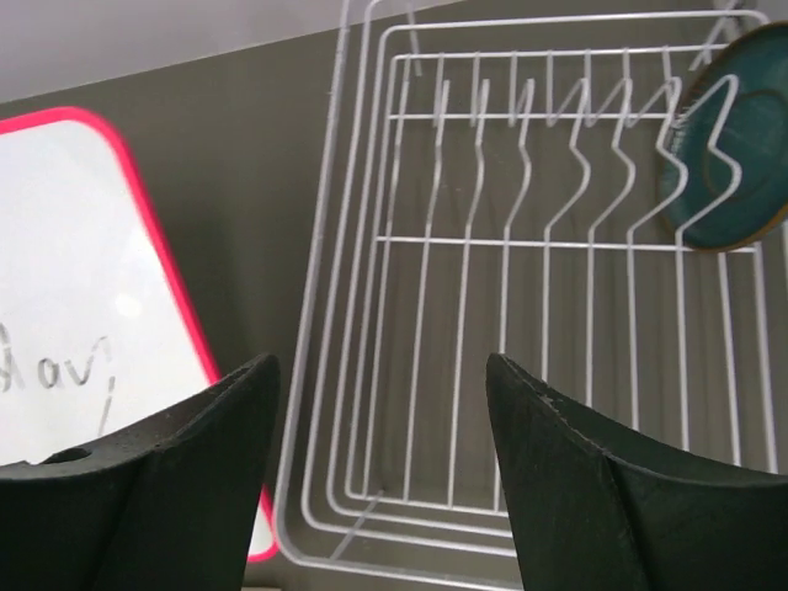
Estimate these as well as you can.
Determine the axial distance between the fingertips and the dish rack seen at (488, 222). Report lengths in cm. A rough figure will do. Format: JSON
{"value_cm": 21}
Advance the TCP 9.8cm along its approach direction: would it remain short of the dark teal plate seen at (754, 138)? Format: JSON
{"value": true}
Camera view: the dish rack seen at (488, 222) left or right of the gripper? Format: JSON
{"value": "right"}
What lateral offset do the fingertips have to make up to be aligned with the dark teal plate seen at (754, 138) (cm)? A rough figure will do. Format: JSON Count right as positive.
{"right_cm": 23}
